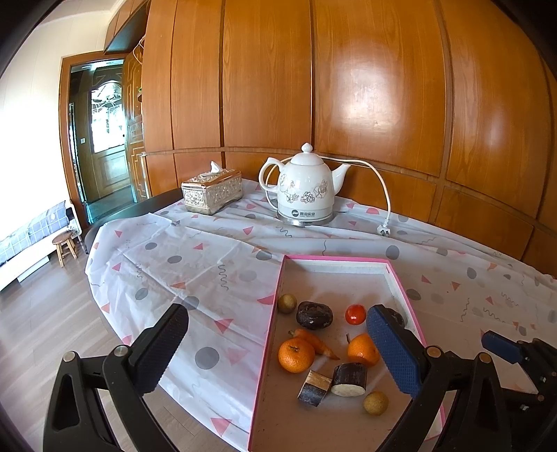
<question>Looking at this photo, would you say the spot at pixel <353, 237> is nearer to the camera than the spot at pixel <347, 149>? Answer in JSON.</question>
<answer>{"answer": true}</answer>
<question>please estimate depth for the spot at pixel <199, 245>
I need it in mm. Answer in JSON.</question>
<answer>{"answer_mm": 447}</answer>
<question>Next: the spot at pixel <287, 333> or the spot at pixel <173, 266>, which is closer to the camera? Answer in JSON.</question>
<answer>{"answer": "spot at pixel <287, 333>"}</answer>
